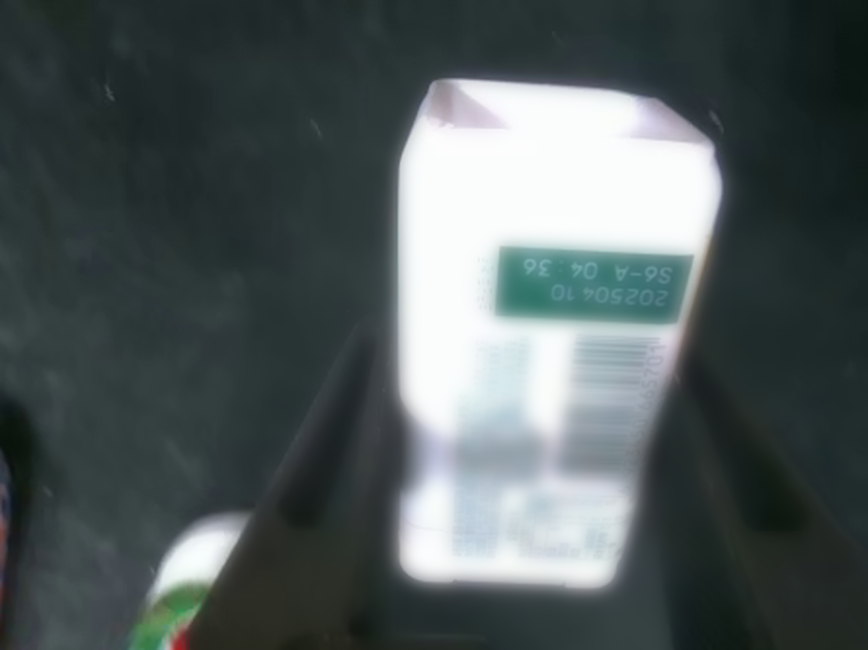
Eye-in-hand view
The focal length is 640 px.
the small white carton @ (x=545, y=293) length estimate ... 9.2 centimeters.
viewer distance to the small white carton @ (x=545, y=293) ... 9.3 centimeters.
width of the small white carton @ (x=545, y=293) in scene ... 4.4 centimeters.
